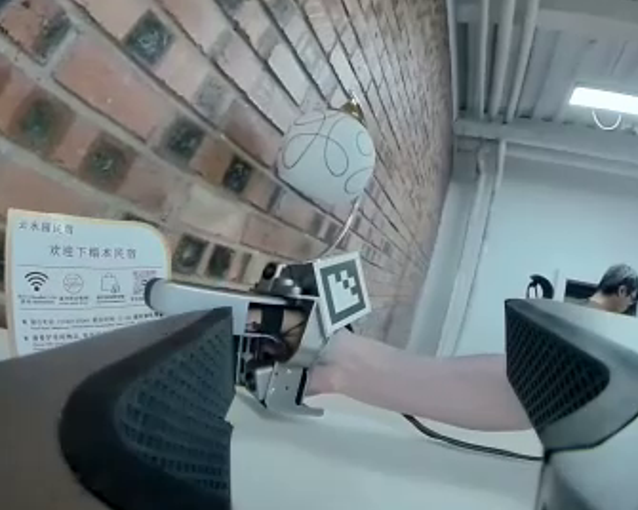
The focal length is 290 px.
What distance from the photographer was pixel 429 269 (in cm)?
293.6

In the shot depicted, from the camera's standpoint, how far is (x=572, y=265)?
225.0 centimetres

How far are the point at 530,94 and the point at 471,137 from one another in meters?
0.771

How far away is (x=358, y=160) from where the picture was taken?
333 mm

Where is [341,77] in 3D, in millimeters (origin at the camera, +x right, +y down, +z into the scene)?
(38, -360, 508)

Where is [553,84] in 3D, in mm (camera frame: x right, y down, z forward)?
(2149, -1428, 1747)

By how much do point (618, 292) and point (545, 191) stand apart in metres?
1.794

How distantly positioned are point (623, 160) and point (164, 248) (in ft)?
11.472

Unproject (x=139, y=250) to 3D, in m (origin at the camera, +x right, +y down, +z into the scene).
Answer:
(-0.132, 0.003, 0.208)

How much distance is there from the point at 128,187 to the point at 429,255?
8.936 feet

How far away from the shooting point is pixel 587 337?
7.1 cm

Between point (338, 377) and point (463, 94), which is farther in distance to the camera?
point (463, 94)

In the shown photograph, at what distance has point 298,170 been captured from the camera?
0.335 m

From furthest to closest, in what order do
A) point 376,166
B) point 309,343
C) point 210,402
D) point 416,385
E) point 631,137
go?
point 631,137, point 376,166, point 416,385, point 309,343, point 210,402

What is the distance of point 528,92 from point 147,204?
10.332ft

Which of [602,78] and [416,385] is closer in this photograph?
[416,385]

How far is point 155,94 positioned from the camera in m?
0.249

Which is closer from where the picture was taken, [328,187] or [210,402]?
[210,402]

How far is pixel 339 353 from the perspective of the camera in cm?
29.9

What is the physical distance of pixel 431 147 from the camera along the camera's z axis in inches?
60.78

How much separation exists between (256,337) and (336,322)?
71 mm

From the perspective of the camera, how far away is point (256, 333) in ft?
0.794

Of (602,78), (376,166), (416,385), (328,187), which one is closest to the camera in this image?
(416,385)
